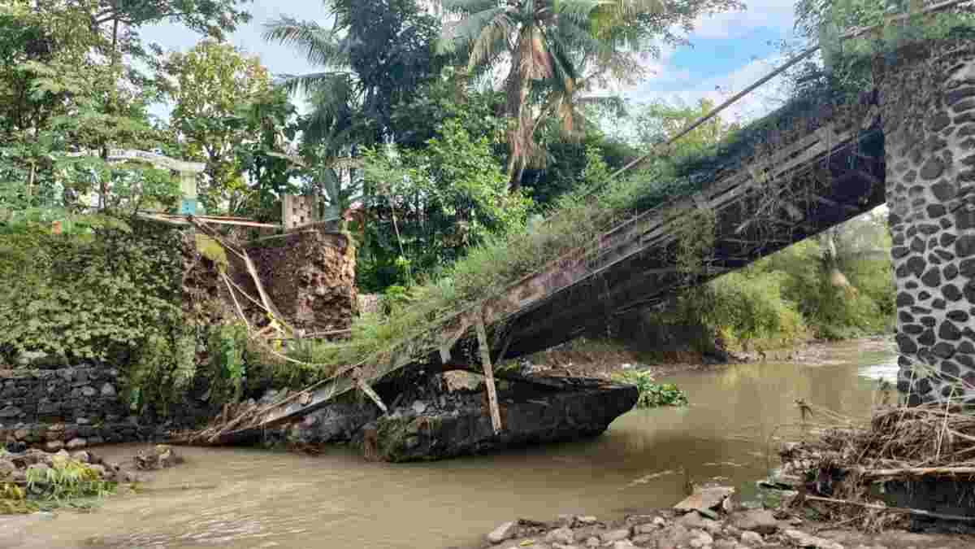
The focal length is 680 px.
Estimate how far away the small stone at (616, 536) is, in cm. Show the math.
Edge pixels: (601, 539), (629, 532)
Physical span ≈ 23.4 cm
Span in the image = √((629 - 601)² + (539 - 532)²) = 29 px
Depth = focal length × physical span / span in the image = 680 × 23.4 / 29 = 548.7 cm
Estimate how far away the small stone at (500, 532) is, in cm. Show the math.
Edge pixels: (487, 541), (518, 523)
Physical span ≈ 30.9 cm
Span in the image = √((518 - 487)² + (541 - 523)²) = 36 px
Depth = focal length × physical span / span in the image = 680 × 30.9 / 36 = 583.7 cm
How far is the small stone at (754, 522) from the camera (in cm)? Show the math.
Edge pixels: (731, 517), (779, 526)
Physical span ≈ 40.0 cm
Span in the image = √((779 - 731)² + (526 - 517)²) = 49 px
Depth = focal length × physical span / span in the image = 680 × 40.0 / 49 = 555.1 cm
